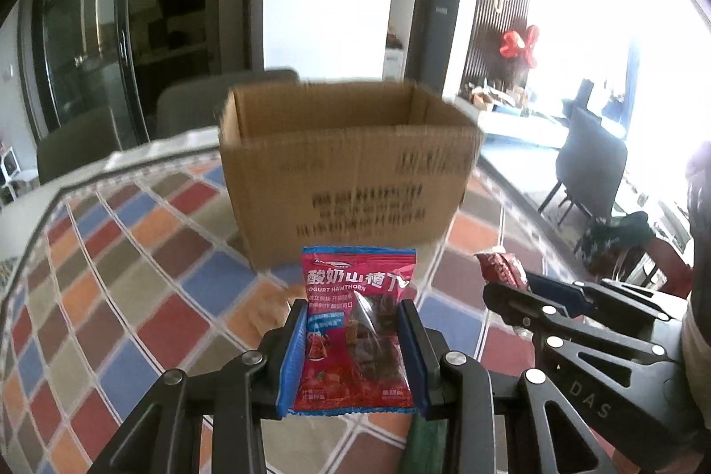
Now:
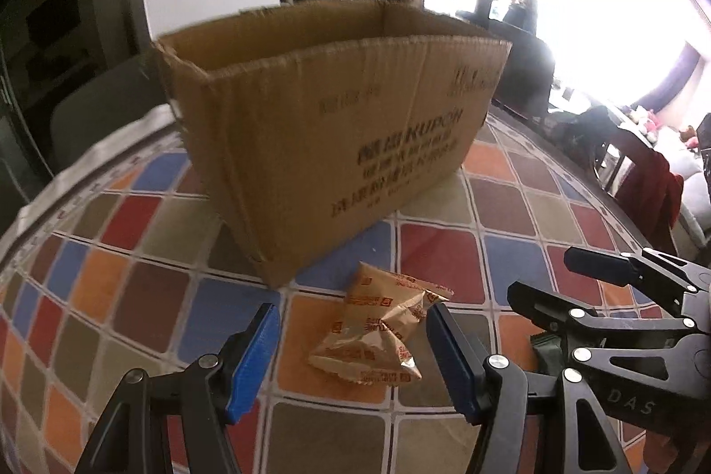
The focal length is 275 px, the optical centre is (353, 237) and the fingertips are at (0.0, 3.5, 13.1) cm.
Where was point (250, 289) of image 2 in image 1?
[241, 266]
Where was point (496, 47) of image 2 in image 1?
[458, 139]
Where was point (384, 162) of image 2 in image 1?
[338, 211]
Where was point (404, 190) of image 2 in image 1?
[367, 239]
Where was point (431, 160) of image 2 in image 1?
[392, 222]
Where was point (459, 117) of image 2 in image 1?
[420, 192]
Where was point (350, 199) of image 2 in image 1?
[311, 229]
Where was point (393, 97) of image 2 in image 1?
[336, 169]
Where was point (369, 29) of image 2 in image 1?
[396, 107]
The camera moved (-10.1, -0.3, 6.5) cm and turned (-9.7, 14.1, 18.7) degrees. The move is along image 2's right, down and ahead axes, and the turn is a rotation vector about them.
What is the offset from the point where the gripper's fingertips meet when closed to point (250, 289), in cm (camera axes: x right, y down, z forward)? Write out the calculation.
Match in image 1: (241, 266)
Lens distortion: small
Without the rotation = (241, 266) rotated by (9.7, -14.1, -18.7) degrees = (165, 271)
Disparity in x = 165 - 250 = -85 px
Pixels from centre = 165 - 353 = -188 px
Depth = (focal length × move right - pixels from centre × move ahead) / disparity = (275 × (-10.1) - (-188) × 6.5) / (-85) = (-2777.5 - (-1222)) / (-85) = -1555.5 / (-85) = 18.3 cm
Right of the camera ≈ -7.3 cm
Down from the camera ≈ 3.7 cm
Offset = (right, down, depth) - fingertips = (-7.3, 3.7, 18.3) - (0.0, 3.5, 13.1) = (-7.3, 0.2, 5.2) cm
Between the fingers? no
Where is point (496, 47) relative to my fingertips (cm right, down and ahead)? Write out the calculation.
Match in image 1: (458, 139)
Lens distortion: too large to triangulate
Depth ≈ 13.9 cm
Right of the camera ≈ 10.1 cm
Down from the camera ≈ -13.4 cm
Offset = (right, down, depth) - fingertips = (10.1, -13.4, 13.9) - (0.0, 3.5, 13.1) = (10.1, -16.9, 0.8) cm
Between the fingers? no
